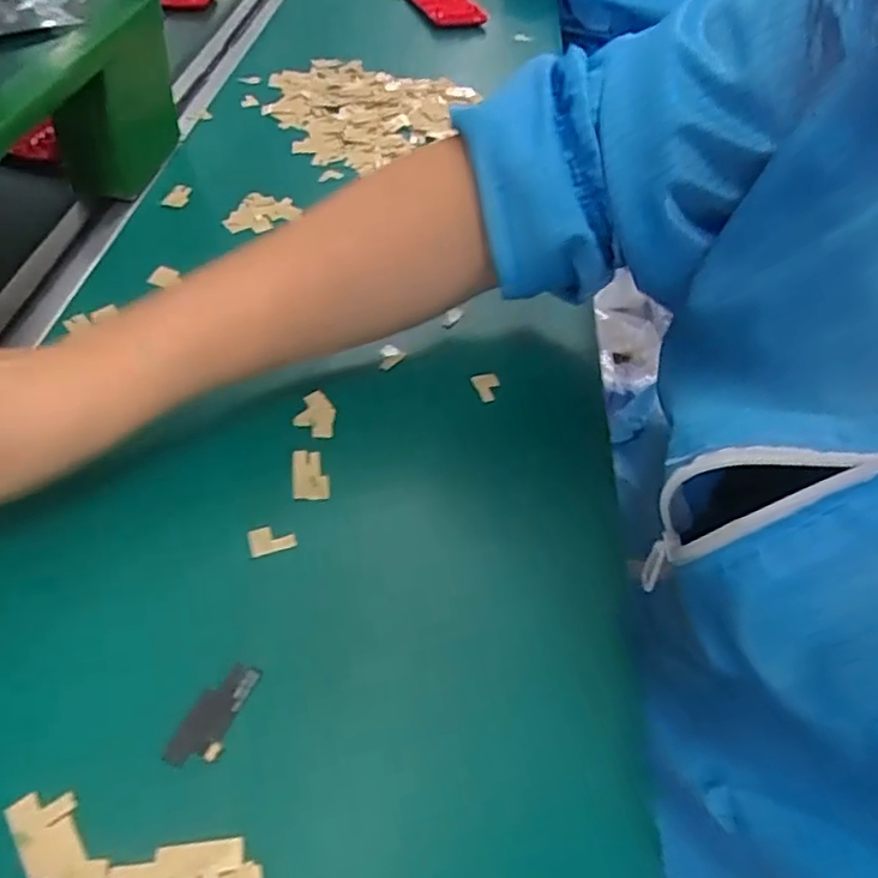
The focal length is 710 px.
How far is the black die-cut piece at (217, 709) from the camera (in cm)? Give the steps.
Edge pixels: (244, 665), (180, 766)
Actual size ≈ 4.3 cm
Size in the image = √((244 − 180)² + (766 − 665)²) = 120 px
Depth = focal length × actual size / size in the image = 710 × 4.3 / 120 = 25.4 cm
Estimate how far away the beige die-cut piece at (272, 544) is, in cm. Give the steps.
Edge pixels: (248, 547), (296, 536)
Actual size ≈ 2.1 cm
Size in the image = √((296 − 248)² + (547 − 536)²) = 49 px
Depth = focal length × actual size / size in the image = 710 × 2.1 / 49 = 30.4 cm
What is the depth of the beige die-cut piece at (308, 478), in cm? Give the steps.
Edge pixels: (312, 450), (312, 501)
Actual size ≈ 2.4 cm
Size in the image = 501 − 450 = 51 px
Depth = focal length × actual size / size in the image = 710 × 2.4 / 51 = 33.4 cm
